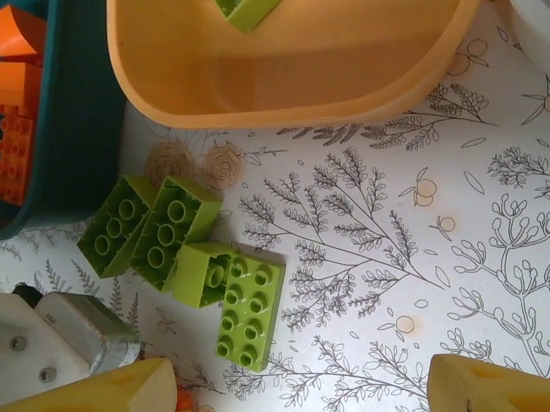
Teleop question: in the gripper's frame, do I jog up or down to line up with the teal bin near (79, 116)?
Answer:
up
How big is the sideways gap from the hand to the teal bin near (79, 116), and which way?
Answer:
0.127m to the left
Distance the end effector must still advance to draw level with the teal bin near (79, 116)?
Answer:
roughly 0.163m
